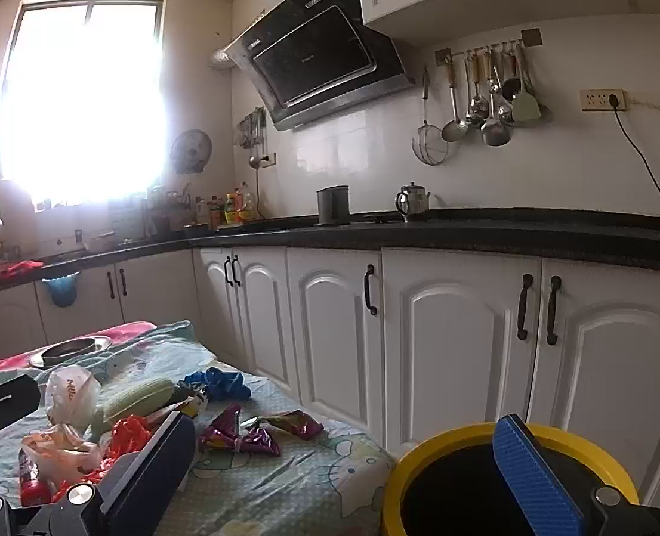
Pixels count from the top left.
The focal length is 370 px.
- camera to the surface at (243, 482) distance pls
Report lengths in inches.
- around 10.5 inches
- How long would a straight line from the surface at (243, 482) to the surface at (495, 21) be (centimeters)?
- around 144.4 centimeters
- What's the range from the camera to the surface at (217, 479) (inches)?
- around 10.7 inches
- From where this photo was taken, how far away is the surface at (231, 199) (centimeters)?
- around 213.1 centimeters
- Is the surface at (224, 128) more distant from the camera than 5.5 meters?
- no
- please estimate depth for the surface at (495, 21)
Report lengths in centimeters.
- around 98.4 centimeters
